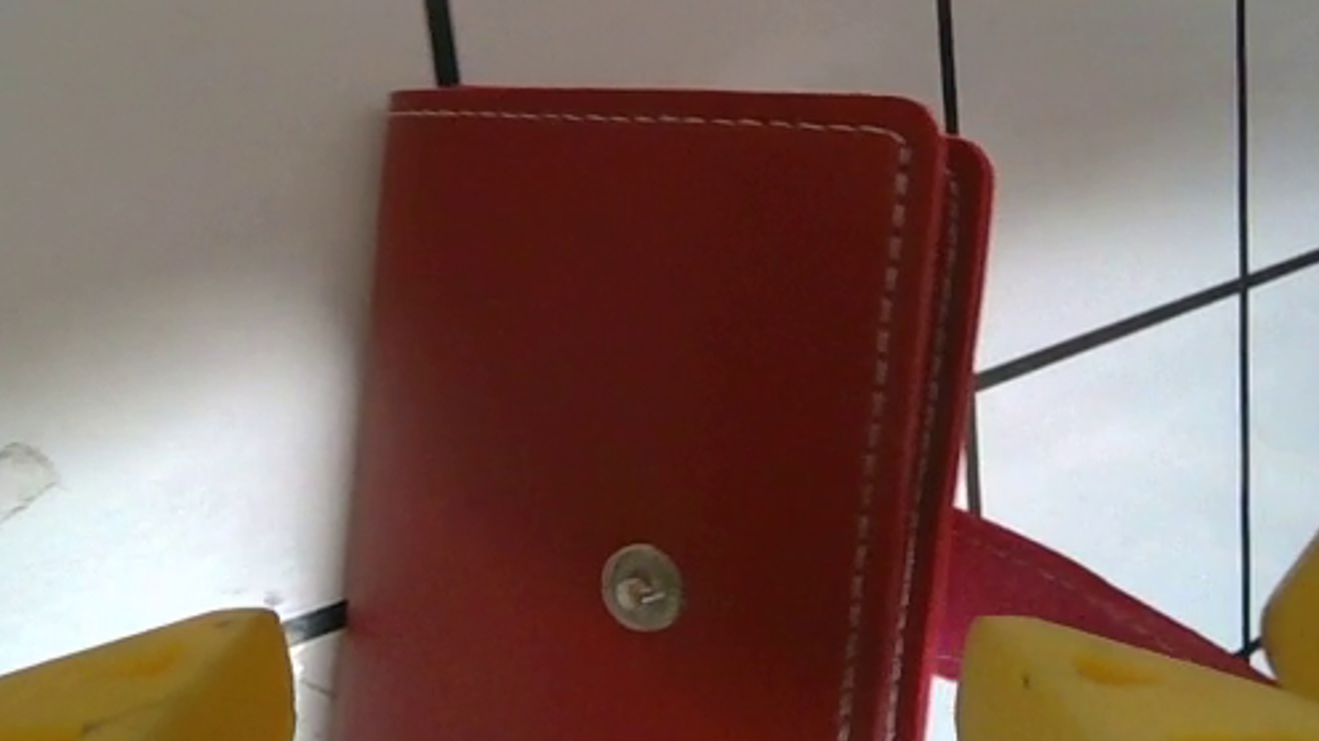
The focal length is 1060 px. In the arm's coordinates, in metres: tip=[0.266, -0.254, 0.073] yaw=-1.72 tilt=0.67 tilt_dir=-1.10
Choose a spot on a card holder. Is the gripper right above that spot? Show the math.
Card holder: pixel (630, 542)
Going straight down, the gripper lands at: (443, 537)
Gap right in the picture: about 0.013 m
Gap up in the picture: about 0.004 m
Picture right, in the arm's axes = (cos(yaw), sin(yaw)) = (cos(-1.72), sin(-1.72)) = (-0.149, -0.989)
Picture up, in the arm's axes = (-sin(yaw), cos(yaw)) = (0.989, -0.149)
Move = gap right * picture right + gap up * picture up = 0.013 * (-0.149, -0.989) + 0.004 * (0.989, -0.149) = (0.002, -0.013) m
Target = tip + move = (0.266, -0.254) + (0.002, -0.013) = (0.268, -0.267) m
Distance to move = sqrt(0.002^2 + (-0.013)^2) = 0.013 m
Lined up (within 0.02 m)? 0.013 < 0.02, so yes
